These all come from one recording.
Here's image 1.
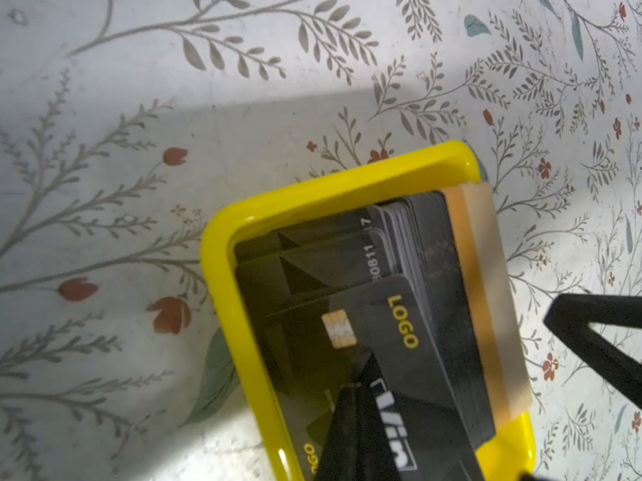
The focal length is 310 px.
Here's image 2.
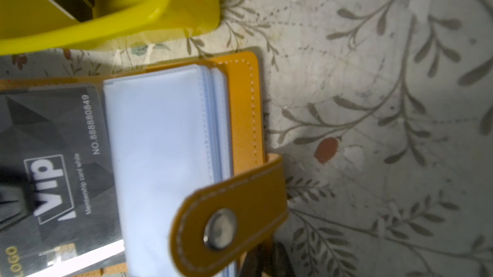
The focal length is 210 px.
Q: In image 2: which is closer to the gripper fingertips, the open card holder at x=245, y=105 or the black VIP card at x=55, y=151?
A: the open card holder
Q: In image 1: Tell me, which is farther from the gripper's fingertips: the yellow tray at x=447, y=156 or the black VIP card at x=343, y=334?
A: the yellow tray
